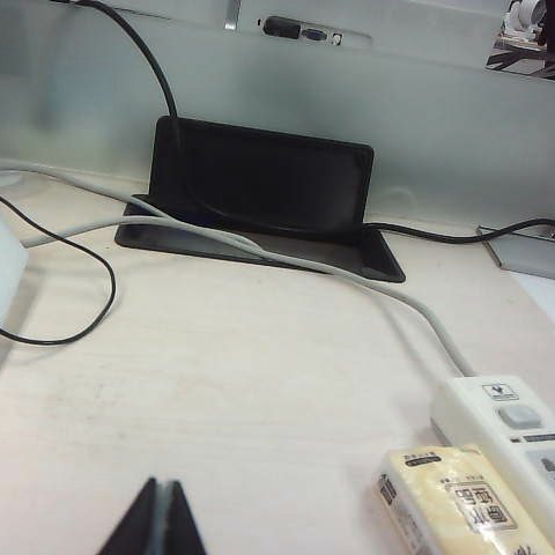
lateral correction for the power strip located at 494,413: Right.
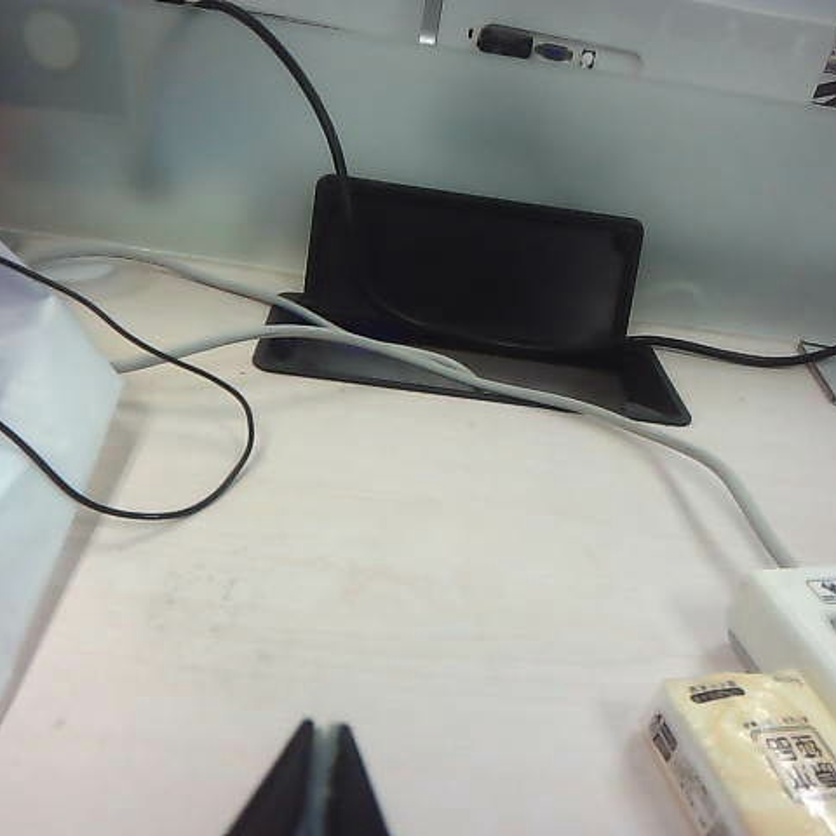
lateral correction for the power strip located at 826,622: Right.
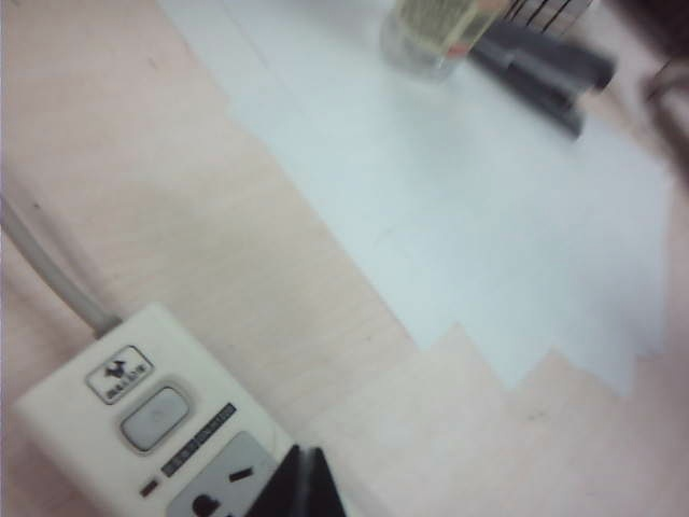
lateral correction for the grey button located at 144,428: Left.
